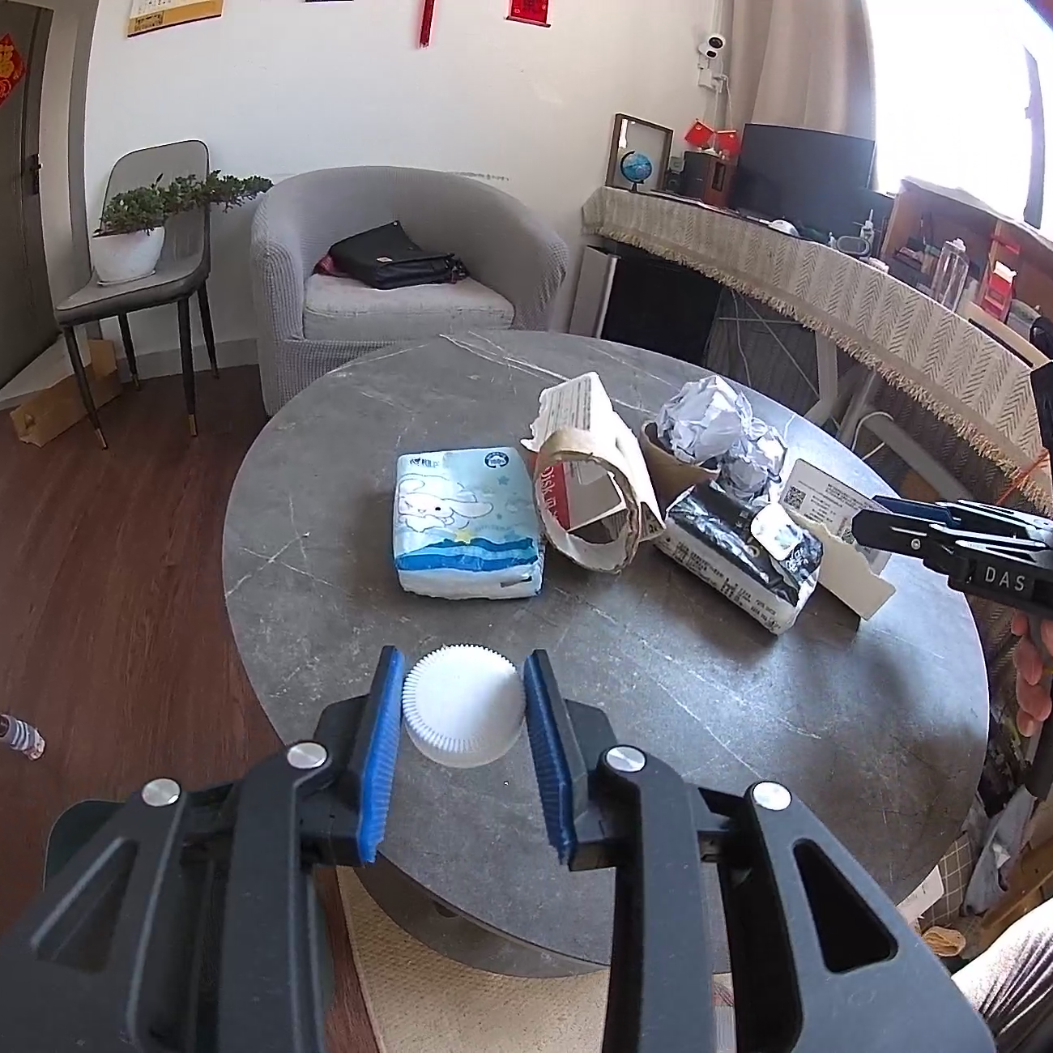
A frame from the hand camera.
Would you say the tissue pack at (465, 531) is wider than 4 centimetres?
yes
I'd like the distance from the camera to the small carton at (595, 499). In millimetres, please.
Estimated at 202 millimetres.
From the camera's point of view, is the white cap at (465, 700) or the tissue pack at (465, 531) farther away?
The tissue pack is farther.
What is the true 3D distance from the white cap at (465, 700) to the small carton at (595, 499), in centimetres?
Around 11.6 centimetres.
